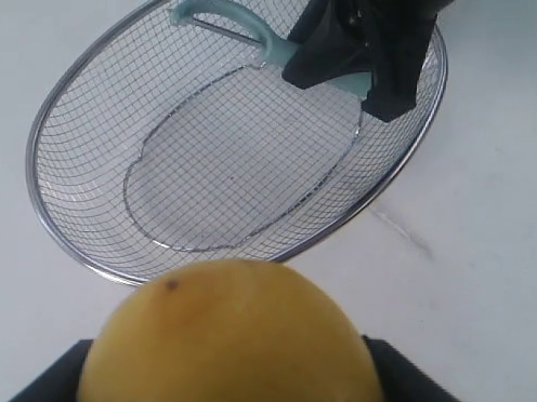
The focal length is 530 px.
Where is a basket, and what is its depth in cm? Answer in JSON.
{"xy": [177, 153], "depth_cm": 40.1}
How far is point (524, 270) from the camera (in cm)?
36.4
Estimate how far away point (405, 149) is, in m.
0.326
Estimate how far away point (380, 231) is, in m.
0.380
